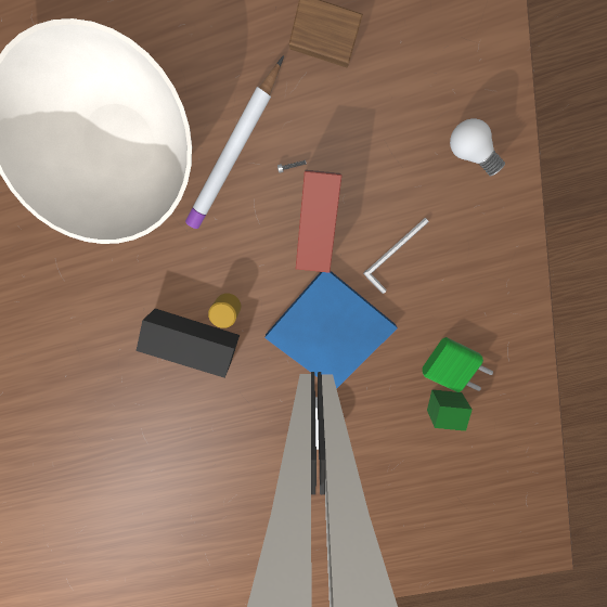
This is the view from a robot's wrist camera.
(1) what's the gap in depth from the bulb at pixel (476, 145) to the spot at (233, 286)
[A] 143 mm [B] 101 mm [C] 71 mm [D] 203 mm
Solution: C
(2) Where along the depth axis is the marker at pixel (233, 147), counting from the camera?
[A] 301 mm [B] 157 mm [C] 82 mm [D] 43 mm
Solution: A
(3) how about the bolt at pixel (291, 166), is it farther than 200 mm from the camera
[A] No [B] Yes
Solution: B
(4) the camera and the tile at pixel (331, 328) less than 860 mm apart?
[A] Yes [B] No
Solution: A
